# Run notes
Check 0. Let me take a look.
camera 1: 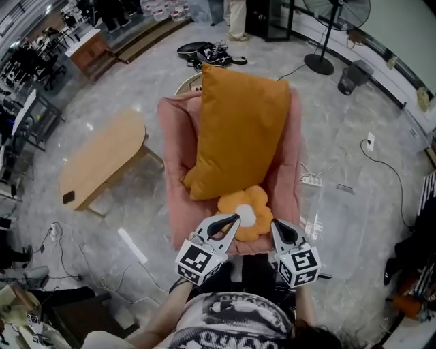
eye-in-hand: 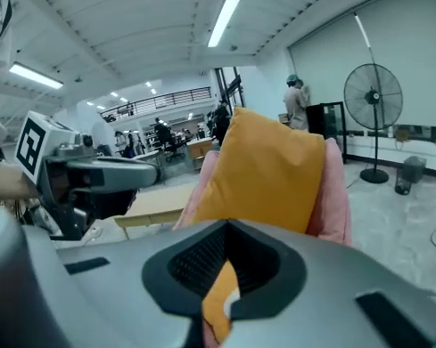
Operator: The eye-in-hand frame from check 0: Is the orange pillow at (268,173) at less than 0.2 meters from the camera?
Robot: No.
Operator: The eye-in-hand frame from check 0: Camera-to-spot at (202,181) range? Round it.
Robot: 0.7 meters.
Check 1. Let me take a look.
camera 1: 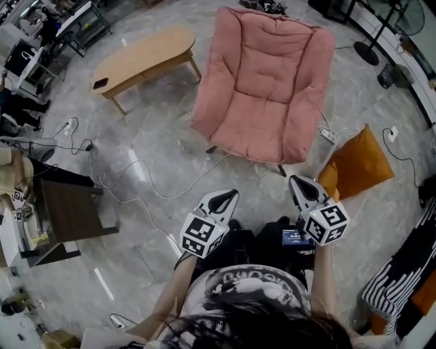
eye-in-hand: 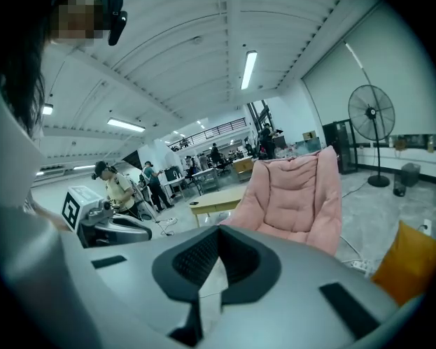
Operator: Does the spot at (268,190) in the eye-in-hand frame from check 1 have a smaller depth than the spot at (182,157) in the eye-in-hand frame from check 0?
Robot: Yes.
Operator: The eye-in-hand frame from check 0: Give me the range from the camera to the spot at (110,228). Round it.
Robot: 1.7 meters.
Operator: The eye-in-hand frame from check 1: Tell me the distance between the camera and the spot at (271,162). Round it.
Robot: 0.8 meters.
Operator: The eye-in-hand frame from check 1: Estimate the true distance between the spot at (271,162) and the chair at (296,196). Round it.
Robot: 0.3 meters.
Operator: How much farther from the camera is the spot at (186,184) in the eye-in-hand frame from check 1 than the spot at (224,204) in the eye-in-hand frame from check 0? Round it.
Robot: 3.9 meters.
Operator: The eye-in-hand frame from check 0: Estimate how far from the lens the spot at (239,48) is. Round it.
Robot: 2.5 meters.
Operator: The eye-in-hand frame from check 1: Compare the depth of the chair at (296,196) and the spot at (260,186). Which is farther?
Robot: The spot at (260,186).
